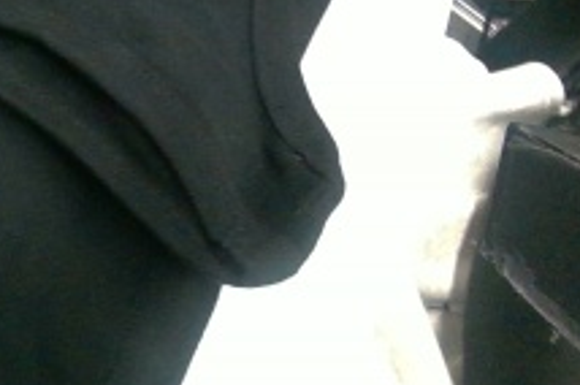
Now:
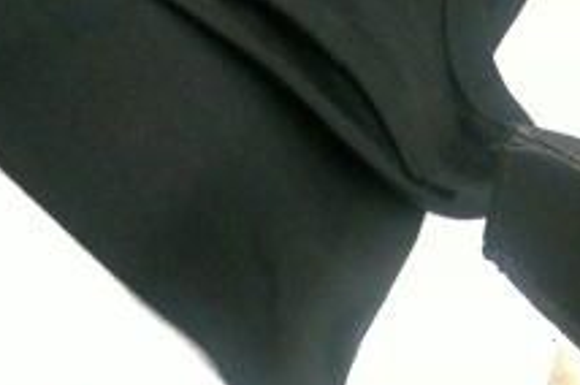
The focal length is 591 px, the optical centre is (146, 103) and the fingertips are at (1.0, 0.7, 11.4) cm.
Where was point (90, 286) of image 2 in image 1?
out of view
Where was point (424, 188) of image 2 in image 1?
[218, 254]
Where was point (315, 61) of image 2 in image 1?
[102, 105]
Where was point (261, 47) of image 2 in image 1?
[39, 95]
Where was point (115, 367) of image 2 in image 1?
out of view
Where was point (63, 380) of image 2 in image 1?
out of view
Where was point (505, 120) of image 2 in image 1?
[308, 145]
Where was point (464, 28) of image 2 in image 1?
[272, 33]
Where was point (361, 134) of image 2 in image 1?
[154, 189]
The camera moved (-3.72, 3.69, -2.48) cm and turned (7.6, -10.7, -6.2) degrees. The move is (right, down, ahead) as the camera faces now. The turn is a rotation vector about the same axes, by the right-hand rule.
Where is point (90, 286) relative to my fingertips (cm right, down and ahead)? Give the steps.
Match in image 1: out of view, so can't triangulate
Depth: about 15.0 cm
Right of the camera = (x - centre x) * depth / focal length = (90 - 146) * 15.0 / 591 = -1.4 cm
Down from the camera = (y - centre y) * depth / focal length = (286 - 103) * 15.0 / 591 = 4.6 cm
Offset = (right, down, depth) - fingertips = (-1.4, 4.6, 15.0) - (1.0, 0.7, 11.4) = (-2.4, 3.9, 3.6) cm
Is that point where the fingertips would close? no
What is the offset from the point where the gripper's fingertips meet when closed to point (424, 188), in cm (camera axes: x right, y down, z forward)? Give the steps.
Match in image 1: (218, 254)
Lens distortion: small
Corrected for the turn = (218, 254) rotated by (-7.6, 10.7, 6.2) degrees = (317, 363)
Parallax in y = 363 - 188 = 175 px
Pixels from centre = 363 - 103 = 260 px
Depth = (focal length * move down - pixels from centre * move ahead) / parallax = (591 * 3.69 - 260 * (-2.48)) / 175 = (2180.79 - (-644.8)) / 175 = 2825.59 / 175 = 16.1 cm
Right of the camera = (x - centre x) * depth / focal length = (424 - 146) * 16.1 / 591 = 7.6 cm
Down from the camera = (y - centre y) * depth / focal length = (188 - 103) * 16.1 / 591 = 2.3 cm
Offset = (right, down, depth) - fingertips = (7.6, 2.3, 16.1) - (1.0, 0.7, 11.4) = (6.6, 1.6, 4.7) cm
Is that point where the fingertips would close? no
